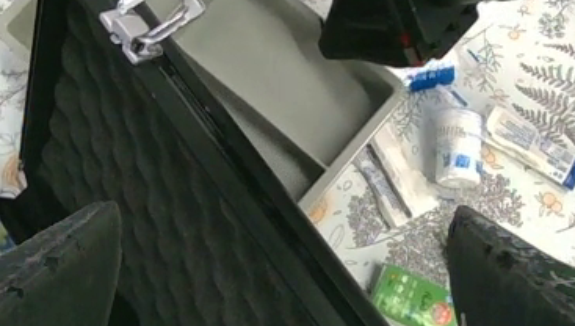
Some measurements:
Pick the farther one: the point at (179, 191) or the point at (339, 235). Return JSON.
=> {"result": "point at (339, 235)"}
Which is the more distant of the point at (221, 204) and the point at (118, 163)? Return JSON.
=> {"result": "point at (118, 163)"}
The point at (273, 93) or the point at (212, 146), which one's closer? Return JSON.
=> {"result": "point at (212, 146)"}
